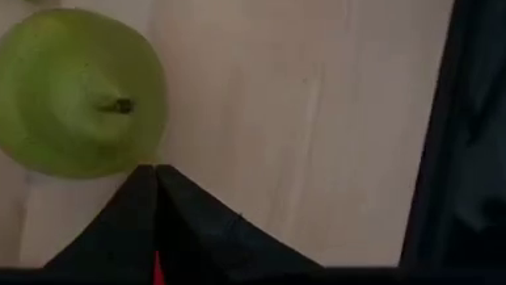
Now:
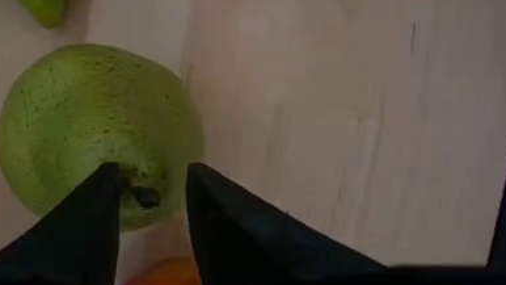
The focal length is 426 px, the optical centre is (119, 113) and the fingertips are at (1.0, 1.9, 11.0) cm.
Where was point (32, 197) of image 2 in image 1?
[14, 143]
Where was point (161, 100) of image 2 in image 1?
[133, 55]
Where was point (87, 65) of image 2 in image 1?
[65, 21]
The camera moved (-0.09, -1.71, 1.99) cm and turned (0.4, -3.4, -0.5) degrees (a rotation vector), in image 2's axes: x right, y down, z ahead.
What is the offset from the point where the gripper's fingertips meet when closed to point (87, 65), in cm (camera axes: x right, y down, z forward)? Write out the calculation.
Match in image 1: (65, 21)
Lens distortion: small
Without the rotation = (65, 21) rotated by (-0.4, 3.4, 0.5) degrees = (91, 24)
Disparity in y = 24 - 65 = -41 px
Pixels from centre = 24 - 113 = -89 px
Depth = (focal length * move down - pixels from centre * move ahead) / disparity = (426 * (-1.71) - (-89) * 1.99) / (-41) = (-728.46 - (-177.11)) / (-41) = -551.35 / (-41) = 13.4 cm
Right of the camera = (x - centre x) * depth / focal length = (87 - 119) * 13.4 / 426 = -1.0 cm
Down from the camera = (y - centre y) * depth / focal length = (65 - 113) * 13.4 / 426 = -1.5 cm
Offset = (right, down, depth) - fingertips = (-1.0, -1.5, 13.4) - (1.0, 1.9, 11.0) = (-2.0, -3.4, 2.4) cm
Between the fingers? no
